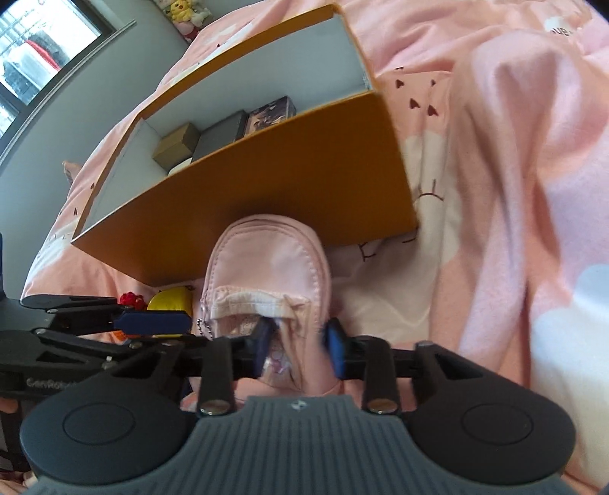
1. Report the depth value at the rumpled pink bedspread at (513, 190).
0.105 m
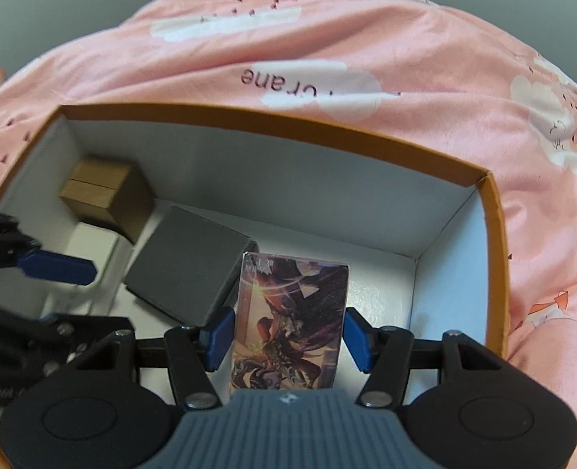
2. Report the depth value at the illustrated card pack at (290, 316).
0.138 m
